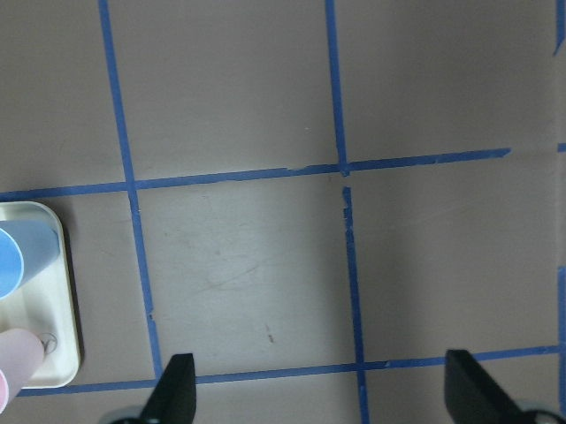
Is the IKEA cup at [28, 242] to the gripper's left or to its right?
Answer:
Left
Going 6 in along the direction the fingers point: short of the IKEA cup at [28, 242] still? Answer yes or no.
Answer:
Yes
